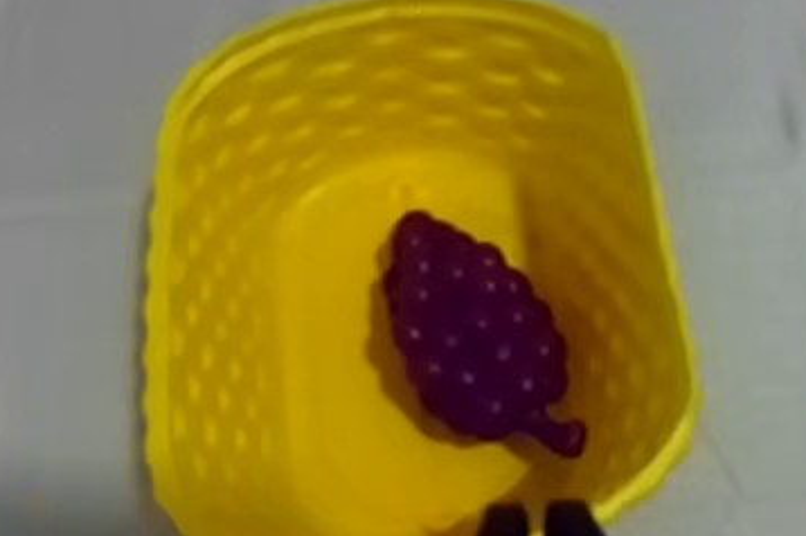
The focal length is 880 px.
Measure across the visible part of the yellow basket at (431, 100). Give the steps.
Actual size: about 19.1 cm
Opposite edges: (148, 338), (666, 231)
Apparent size = sqrt((666 - 148)^2 + (338 - 231)^2) = 529 px
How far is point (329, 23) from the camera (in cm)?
34.7
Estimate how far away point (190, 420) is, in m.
0.317
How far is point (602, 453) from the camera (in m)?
0.350
